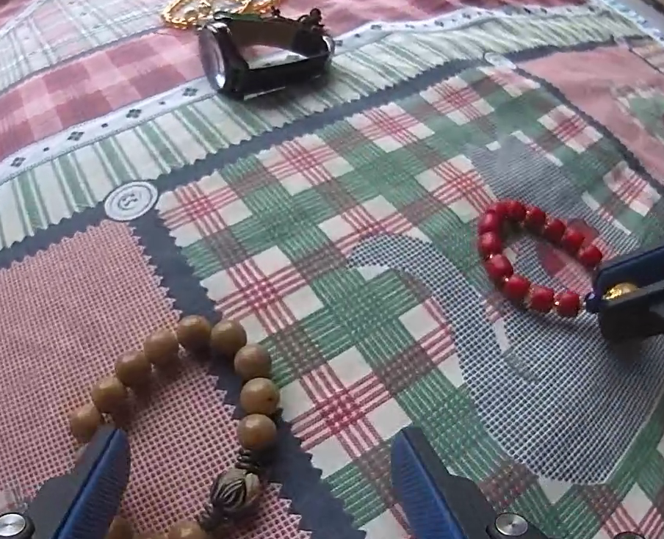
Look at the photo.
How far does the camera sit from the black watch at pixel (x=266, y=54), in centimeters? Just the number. 25.3
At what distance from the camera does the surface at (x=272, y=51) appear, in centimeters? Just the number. 25.5
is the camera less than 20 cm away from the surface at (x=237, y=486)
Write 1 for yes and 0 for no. 1
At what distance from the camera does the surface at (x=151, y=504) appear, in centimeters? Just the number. 10.9
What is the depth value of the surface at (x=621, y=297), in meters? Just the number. 0.134
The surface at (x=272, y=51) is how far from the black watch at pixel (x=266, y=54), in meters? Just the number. 0.005
